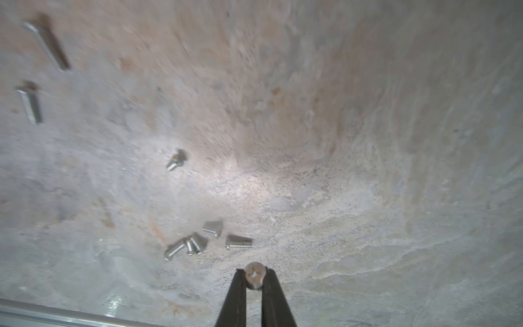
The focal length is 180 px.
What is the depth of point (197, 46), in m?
0.108
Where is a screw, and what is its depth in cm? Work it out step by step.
Position in the image: (235, 241)
Edge pixels: (225, 242), (252, 242)
Span in the image = 252 − 225 = 27 px
True span ≈ 2.3 cm
Distance from the camera = focal length × true span / span in the image = 180 × 2.3 / 27 = 15.3 cm
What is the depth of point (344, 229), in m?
0.159
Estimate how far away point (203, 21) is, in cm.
10.4
